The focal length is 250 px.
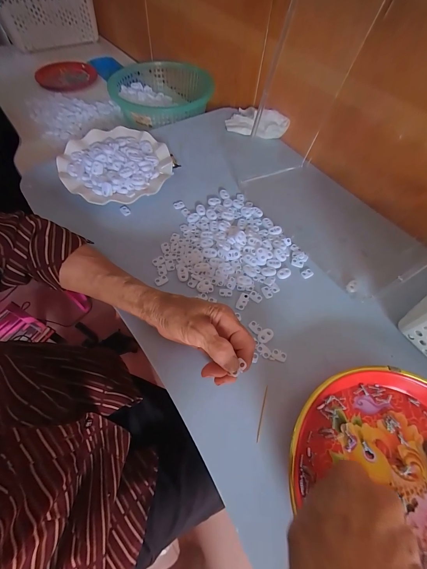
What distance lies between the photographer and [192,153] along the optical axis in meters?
0.651

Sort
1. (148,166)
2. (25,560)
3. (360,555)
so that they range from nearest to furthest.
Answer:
(360,555), (25,560), (148,166)

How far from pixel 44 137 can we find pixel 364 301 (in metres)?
0.792

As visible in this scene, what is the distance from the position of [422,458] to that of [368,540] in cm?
16.8

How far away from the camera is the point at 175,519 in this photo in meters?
0.334

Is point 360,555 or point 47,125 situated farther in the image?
point 47,125

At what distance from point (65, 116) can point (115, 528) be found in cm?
84.7

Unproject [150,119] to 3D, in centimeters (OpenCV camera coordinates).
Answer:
(-14.3, -37.5, 57.7)

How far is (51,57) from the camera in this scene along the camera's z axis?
88.7 cm

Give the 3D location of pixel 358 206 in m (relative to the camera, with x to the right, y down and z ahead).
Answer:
(0.253, -0.136, 0.442)

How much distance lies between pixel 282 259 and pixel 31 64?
105.8cm

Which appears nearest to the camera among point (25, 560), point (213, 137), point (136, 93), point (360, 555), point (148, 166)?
point (360, 555)

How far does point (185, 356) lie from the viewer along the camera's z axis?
0.309 meters

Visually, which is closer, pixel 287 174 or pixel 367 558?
pixel 367 558

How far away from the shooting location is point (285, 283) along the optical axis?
37.3 centimetres

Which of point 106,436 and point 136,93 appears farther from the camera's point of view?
point 136,93

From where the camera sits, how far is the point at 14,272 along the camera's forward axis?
0.303 meters

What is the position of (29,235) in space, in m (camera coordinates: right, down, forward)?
(-0.220, -0.059, 0.303)

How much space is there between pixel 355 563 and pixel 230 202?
16.77 inches

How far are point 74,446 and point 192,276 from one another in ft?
0.828

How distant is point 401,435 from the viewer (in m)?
0.273

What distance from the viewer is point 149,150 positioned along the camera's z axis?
0.466 m

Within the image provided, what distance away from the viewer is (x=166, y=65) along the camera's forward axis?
2.178ft
